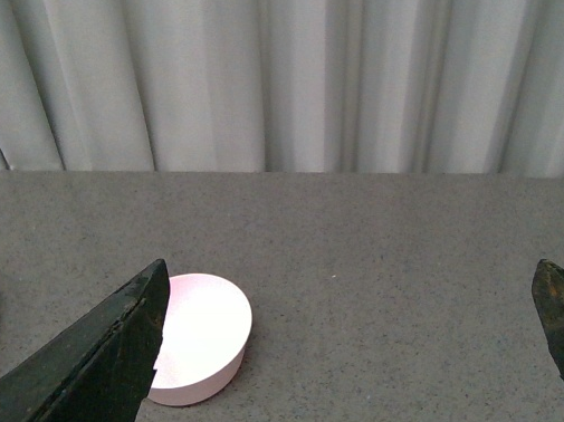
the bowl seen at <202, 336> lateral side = left
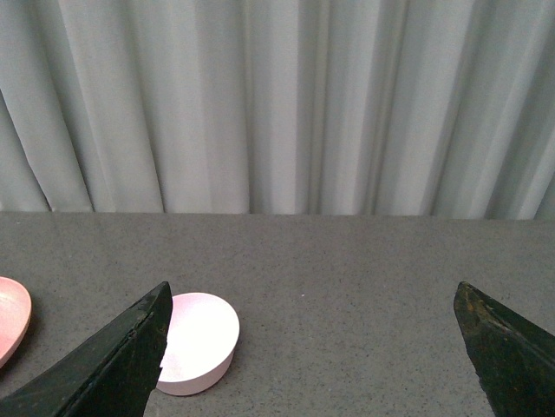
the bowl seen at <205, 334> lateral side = left
